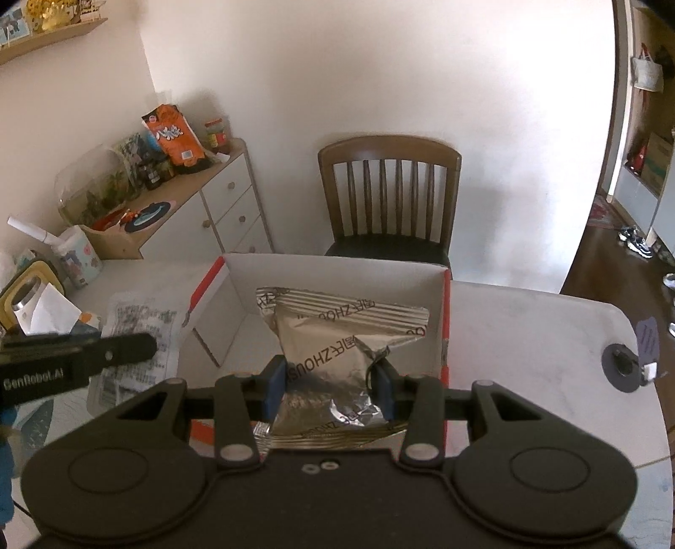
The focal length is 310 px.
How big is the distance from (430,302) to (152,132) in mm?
1011

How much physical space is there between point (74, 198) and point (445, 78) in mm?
1115

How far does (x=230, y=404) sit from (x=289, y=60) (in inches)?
40.70

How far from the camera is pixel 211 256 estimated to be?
0.918m

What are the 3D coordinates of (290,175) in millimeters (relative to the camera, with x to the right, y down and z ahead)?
(-148, -417, 1092)

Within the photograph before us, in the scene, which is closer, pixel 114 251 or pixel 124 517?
pixel 124 517

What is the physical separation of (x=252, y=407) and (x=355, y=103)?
3.237 ft

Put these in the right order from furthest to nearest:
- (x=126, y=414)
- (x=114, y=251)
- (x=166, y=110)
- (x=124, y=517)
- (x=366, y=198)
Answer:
(x=366, y=198)
(x=166, y=110)
(x=114, y=251)
(x=126, y=414)
(x=124, y=517)

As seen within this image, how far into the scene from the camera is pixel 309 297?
160 millimetres

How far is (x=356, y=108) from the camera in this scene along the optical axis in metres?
0.866

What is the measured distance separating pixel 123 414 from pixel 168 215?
0.778m

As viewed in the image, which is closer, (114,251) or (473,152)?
(114,251)

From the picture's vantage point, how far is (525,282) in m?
1.152

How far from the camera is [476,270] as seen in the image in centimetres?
117.8

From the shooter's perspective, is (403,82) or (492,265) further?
(492,265)

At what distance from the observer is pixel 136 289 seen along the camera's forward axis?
1.779ft

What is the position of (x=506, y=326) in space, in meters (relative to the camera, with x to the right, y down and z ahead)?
(0.235, 0.051, 0.375)

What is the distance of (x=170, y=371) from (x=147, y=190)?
96.6 centimetres

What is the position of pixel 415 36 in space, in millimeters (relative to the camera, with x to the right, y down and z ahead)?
(239, -720, 655)

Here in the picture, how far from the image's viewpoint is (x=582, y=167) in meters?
0.754

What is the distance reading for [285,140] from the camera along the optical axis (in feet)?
3.269

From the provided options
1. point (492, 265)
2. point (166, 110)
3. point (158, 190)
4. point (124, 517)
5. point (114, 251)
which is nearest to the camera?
point (124, 517)

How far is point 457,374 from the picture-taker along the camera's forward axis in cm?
33.9
